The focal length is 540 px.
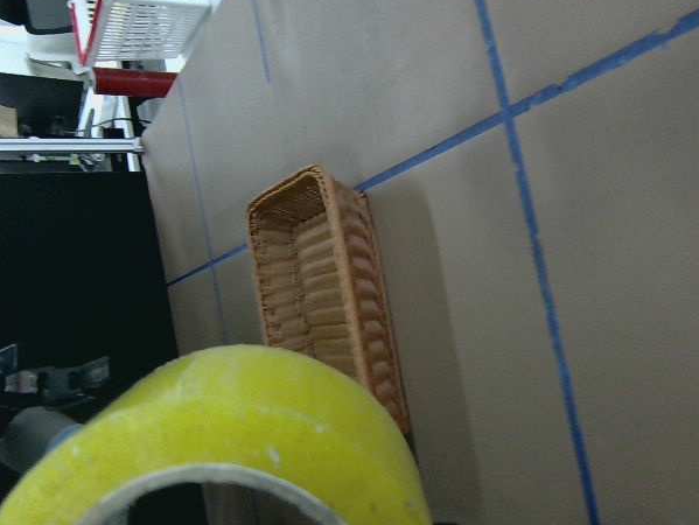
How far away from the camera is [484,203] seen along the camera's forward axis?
0.474 metres

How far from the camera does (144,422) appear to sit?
109 mm

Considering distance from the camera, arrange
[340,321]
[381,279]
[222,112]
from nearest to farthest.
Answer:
[381,279], [340,321], [222,112]

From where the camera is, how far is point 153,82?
1.358 meters

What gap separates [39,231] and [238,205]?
713mm

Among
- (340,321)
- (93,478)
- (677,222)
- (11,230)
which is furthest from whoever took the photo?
(11,230)

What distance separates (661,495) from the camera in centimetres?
37.0

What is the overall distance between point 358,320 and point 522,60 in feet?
0.953

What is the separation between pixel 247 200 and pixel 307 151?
0.228 m

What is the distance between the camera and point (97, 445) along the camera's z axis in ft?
0.353

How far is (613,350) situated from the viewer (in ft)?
1.273

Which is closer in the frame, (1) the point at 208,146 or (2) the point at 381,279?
(2) the point at 381,279

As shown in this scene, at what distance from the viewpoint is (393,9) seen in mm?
545

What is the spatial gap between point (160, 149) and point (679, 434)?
4.202 feet

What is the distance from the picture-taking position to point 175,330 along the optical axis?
57.02 inches

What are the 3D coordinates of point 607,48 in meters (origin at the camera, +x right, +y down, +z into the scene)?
(0.175, -0.146, 0.365)

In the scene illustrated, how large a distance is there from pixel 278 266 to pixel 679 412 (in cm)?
52.9

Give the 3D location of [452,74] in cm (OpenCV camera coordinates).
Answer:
(9.3, -17.1, 48.8)

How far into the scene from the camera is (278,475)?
0.348 ft

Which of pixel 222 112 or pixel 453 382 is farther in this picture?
pixel 222 112

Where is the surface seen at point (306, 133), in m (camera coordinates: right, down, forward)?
(-0.058, -0.173, 0.726)

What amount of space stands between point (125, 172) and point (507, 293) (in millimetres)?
1299

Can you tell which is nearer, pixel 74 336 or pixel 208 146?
pixel 208 146
